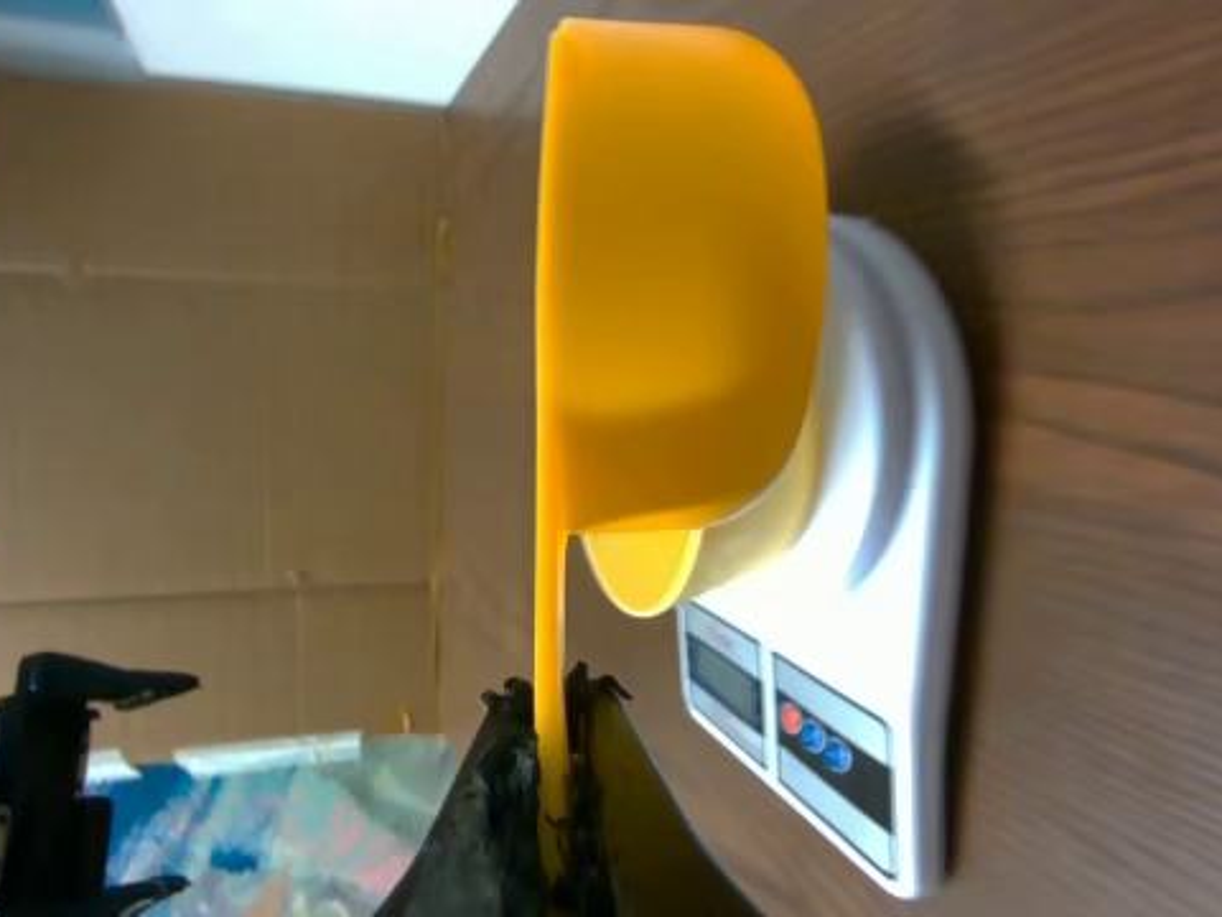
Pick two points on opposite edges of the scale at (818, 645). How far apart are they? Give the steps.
Physical size ≈ 21.8 cm
Edge pixels: (805, 819), (846, 217)
Apparent size = √((846 − 805)² + (819 − 217)²) = 603 px
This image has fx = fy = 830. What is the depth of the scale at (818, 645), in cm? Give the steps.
Distance = focal length × physical size ÷ apparent size = 830 × 21.8 ÷ 603 = 30.0 cm
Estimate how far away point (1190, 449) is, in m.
0.190
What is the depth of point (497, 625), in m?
0.799
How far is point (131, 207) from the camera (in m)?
0.942
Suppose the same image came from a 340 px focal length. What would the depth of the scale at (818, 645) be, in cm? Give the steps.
Distance = focal length × physical size ÷ apparent size = 340 × 21.8 ÷ 603 = 12.3 cm
